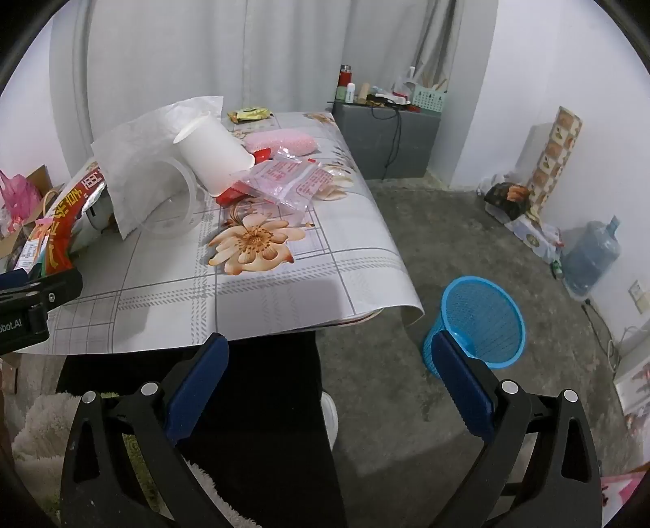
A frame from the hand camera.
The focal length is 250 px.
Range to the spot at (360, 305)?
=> 18 cm
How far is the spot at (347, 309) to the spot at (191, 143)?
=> 22 cm
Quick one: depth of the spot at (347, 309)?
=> 18 cm
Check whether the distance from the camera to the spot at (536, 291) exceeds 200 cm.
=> no
